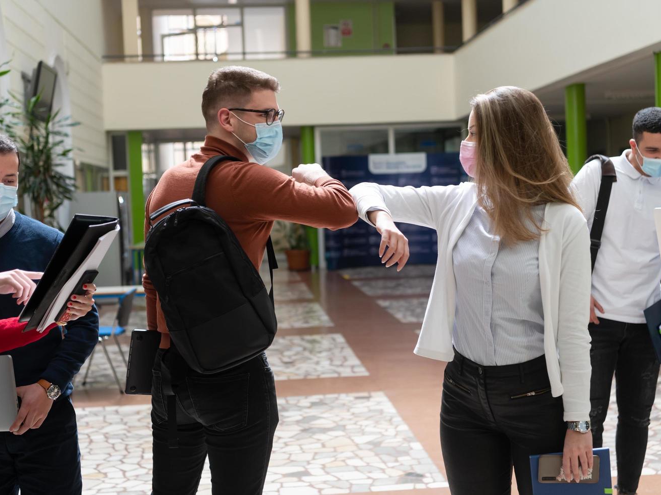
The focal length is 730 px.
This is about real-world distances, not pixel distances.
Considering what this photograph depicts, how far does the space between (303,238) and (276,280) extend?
205cm

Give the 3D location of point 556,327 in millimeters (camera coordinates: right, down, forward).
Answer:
(579, 206, 1867)

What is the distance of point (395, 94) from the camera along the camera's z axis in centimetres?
1524

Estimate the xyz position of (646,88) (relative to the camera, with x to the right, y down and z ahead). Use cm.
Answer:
(509, -257, 1172)

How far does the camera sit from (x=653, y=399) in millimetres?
2956

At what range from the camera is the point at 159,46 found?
16825mm

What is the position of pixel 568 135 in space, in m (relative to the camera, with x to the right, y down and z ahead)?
(3.47, -1.64, 10.60)

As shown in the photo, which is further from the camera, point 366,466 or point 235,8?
point 235,8

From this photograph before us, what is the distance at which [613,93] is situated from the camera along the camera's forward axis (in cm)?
1219

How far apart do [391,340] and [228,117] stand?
225 inches

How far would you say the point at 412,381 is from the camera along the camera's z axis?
18.7 ft

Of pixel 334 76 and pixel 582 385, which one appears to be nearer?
pixel 582 385

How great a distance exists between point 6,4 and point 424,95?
29.2 feet

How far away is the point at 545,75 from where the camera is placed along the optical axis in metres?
10.4

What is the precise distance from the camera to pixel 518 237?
6.12 feet

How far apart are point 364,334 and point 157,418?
593cm

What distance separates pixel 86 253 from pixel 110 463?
2.68 m

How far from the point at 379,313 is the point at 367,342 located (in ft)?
6.20

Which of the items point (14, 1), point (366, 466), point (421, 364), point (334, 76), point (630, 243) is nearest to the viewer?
point (630, 243)

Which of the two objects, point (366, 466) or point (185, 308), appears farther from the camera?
point (366, 466)

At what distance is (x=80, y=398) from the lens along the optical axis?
18.2 ft

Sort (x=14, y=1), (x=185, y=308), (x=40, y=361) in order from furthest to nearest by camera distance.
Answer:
(x=14, y=1) → (x=40, y=361) → (x=185, y=308)

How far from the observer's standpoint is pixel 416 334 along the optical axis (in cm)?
764
